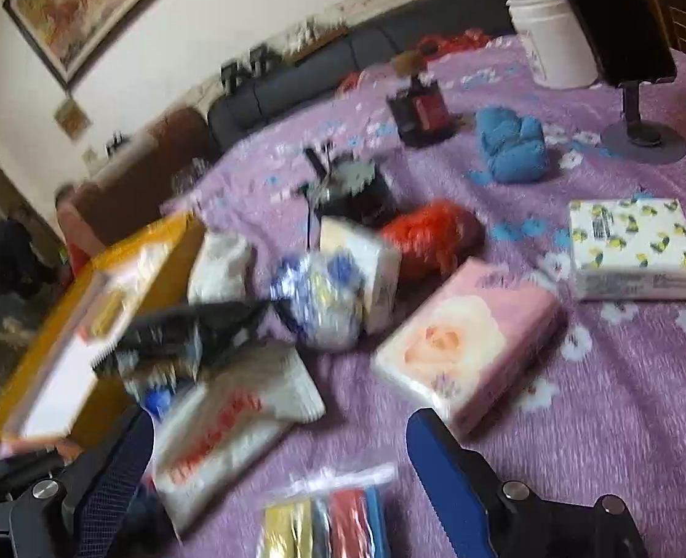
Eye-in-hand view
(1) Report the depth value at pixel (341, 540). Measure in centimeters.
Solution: Roughly 11.6 cm from the viewpoint.
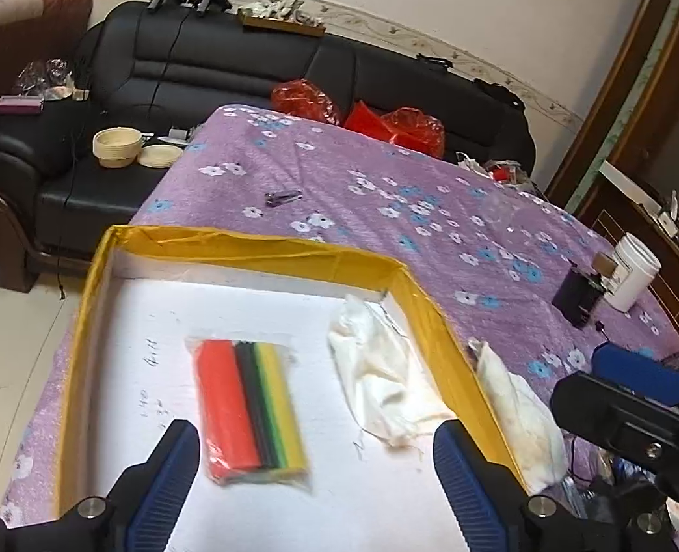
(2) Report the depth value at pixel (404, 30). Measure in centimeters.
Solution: Roughly 147.0 cm from the viewpoint.
